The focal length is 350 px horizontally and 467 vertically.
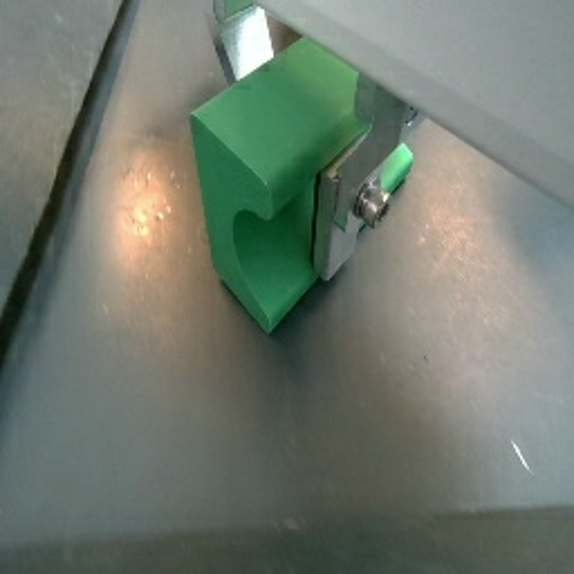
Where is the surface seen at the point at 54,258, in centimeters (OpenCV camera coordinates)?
(-10.2, -0.9, 15.7)

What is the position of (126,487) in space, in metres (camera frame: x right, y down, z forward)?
(-0.049, 0.048, 0.111)

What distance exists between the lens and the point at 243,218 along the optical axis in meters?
0.129

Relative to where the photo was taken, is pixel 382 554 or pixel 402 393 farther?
pixel 402 393

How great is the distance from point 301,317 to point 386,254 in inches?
1.82

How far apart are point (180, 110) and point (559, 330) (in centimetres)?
20.7

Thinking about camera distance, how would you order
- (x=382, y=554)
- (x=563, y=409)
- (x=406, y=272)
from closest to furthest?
(x=382, y=554) < (x=563, y=409) < (x=406, y=272)

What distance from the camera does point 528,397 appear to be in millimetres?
123

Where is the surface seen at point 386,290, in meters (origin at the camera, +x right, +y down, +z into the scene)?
(0.044, 0.001, 0.146)

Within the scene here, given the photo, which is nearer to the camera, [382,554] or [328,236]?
[382,554]

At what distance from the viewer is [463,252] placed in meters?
0.155

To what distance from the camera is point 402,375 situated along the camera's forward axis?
0.420ft

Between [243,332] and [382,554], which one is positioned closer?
[382,554]

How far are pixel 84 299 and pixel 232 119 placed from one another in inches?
3.48

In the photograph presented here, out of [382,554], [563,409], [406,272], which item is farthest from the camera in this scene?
[406,272]

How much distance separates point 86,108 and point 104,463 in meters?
0.169

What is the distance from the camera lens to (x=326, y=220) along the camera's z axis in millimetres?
123

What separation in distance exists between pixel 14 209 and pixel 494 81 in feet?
0.574

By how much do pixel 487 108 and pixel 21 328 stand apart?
16.5 centimetres

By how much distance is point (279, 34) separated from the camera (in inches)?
10.69

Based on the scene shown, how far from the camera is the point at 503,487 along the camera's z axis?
10.9cm

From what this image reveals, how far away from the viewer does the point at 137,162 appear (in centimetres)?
18.8

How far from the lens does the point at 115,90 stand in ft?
0.730
